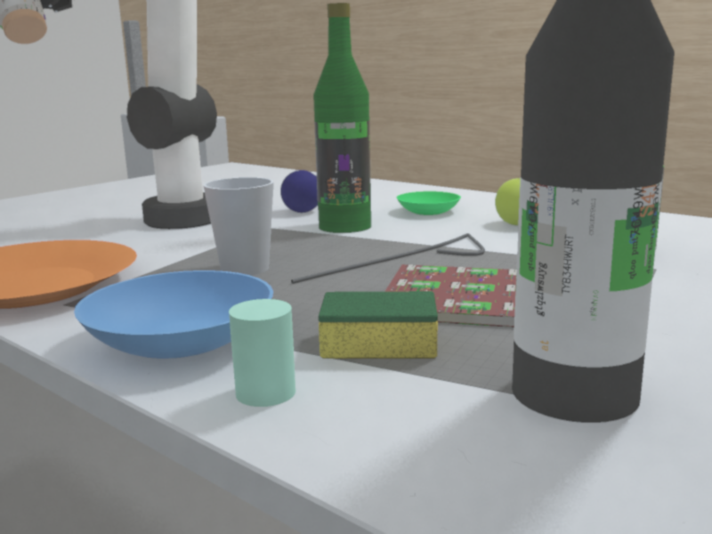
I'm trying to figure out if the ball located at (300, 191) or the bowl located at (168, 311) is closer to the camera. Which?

The bowl.

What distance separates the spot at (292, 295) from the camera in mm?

Roughly 735 mm.

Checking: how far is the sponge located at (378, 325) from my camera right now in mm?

Roughly 566 mm.

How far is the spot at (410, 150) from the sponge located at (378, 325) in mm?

Roughly 3271 mm.

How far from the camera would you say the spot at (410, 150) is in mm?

Roughly 3759 mm.

